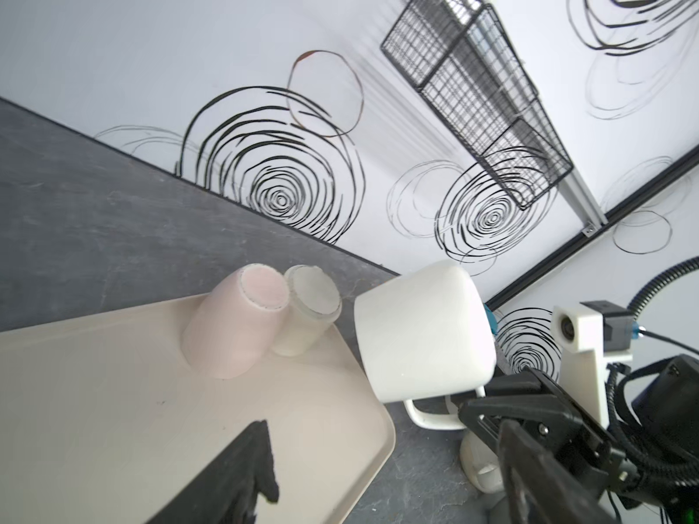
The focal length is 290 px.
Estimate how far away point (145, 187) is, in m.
0.388
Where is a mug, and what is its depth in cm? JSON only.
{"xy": [426, 341], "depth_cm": 19.8}
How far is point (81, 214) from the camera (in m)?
0.313
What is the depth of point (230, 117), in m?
0.443
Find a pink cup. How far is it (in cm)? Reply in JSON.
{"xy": [236, 322], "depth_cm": 26.7}
